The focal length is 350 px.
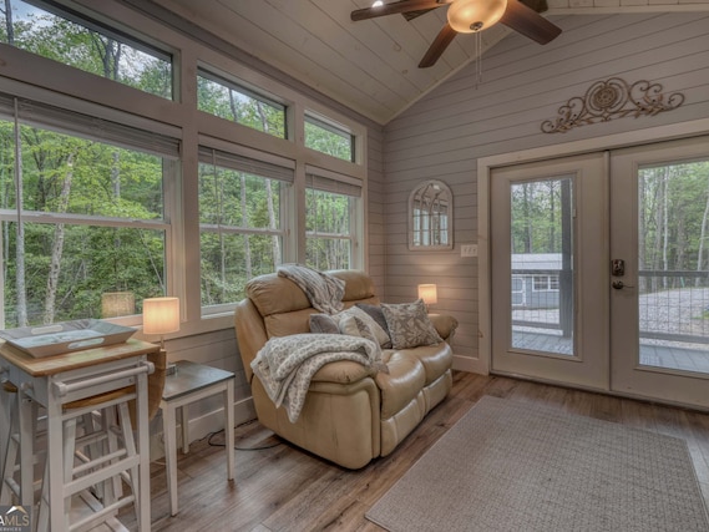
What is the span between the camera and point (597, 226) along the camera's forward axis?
3051mm

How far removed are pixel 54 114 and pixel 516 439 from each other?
329 cm

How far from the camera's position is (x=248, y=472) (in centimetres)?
196

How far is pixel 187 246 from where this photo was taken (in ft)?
7.62

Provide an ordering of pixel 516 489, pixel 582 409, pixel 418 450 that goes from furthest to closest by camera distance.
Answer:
pixel 582 409
pixel 418 450
pixel 516 489

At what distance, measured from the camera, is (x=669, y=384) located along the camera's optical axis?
2.81m

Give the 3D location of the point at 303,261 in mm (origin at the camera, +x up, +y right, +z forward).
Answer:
(47, -471, 3168)

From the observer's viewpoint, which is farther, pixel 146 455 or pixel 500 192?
pixel 500 192

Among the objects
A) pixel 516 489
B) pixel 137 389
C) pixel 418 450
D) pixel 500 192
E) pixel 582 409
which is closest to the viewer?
pixel 137 389

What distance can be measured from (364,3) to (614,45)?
6.88ft

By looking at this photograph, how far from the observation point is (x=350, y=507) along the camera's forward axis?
1.68 meters

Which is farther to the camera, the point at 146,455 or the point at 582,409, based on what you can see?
the point at 582,409

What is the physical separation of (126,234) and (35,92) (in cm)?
81

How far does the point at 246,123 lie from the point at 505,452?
2982 mm

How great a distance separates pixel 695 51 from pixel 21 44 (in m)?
4.34

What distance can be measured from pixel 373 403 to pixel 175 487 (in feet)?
3.46

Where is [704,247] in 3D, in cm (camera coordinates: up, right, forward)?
(14, 266, 268)

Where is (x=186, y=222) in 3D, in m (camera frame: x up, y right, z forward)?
(0.29, -1.13, 2.31)

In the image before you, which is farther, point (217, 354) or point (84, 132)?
point (217, 354)

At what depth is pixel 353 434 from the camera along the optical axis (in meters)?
1.89

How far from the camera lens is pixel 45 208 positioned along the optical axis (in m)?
1.80

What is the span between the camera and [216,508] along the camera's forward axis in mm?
1677

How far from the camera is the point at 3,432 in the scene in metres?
1.47
